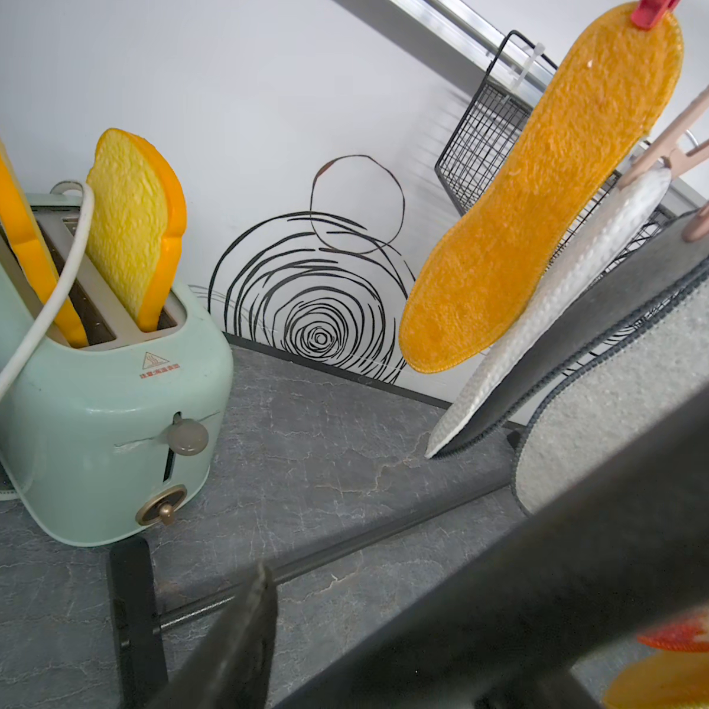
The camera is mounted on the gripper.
**Question:** From fingertips to the mint-green toaster, what's the distance? Answer in inches. Leave out the unit.
**Answer:** 8.0

